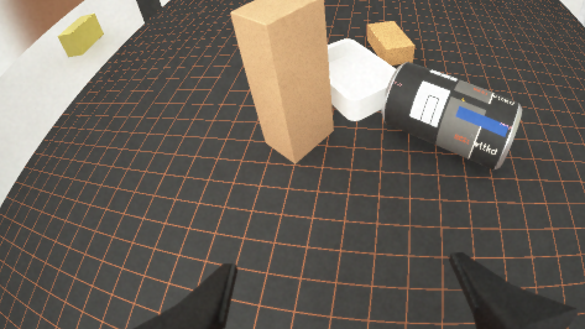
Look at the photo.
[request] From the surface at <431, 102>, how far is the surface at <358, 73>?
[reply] About 13.4 cm.
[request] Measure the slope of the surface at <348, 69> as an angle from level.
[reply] About 0 degrees.
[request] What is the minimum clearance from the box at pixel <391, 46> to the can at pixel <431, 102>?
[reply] About 6.8 cm.
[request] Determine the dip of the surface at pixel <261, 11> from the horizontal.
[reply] About 0 degrees.
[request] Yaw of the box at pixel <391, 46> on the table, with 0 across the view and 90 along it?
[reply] About 81 degrees.
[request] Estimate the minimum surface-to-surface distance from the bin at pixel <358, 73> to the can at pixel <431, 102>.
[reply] About 0.5 cm.
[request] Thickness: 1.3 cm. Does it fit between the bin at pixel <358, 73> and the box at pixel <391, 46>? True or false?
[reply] True.
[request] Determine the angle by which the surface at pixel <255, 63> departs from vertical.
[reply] About 0 degrees.
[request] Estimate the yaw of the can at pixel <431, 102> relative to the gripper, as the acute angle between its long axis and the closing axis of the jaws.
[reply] About 37 degrees.
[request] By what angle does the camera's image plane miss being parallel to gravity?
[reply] About 51 degrees.
